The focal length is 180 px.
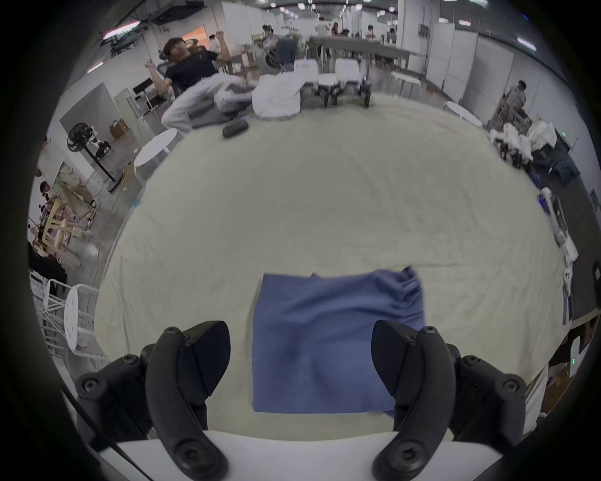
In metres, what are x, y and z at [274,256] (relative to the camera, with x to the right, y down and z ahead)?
(-0.042, 0.025, 0.279)

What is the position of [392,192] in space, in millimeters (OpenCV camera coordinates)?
(187, -98, 322)

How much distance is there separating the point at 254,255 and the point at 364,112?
60.8 centimetres

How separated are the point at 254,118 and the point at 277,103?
99 millimetres

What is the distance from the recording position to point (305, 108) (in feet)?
1.73

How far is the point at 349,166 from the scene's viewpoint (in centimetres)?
36.2

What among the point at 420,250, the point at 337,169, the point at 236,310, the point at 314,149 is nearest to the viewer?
the point at 236,310

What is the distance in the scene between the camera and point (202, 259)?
0.28m

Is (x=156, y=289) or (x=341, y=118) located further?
(x=341, y=118)

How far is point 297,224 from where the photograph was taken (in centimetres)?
30.3

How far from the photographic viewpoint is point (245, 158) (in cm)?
40.4

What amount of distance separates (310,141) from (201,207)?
312 mm

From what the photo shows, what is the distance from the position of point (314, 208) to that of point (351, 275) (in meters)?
0.14

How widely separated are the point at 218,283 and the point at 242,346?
0.11m

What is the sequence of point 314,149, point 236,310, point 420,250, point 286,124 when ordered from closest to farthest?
1. point 236,310
2. point 420,250
3. point 314,149
4. point 286,124

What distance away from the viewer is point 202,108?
0.95 meters

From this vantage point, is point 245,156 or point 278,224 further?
point 245,156

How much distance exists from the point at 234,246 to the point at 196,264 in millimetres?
79

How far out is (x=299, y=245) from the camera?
0.934 ft

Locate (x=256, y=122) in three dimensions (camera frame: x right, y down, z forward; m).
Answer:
(-0.150, -0.400, 0.500)

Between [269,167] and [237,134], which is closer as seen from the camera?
[269,167]

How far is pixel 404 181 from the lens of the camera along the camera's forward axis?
335mm

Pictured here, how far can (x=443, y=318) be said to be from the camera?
0.21 m
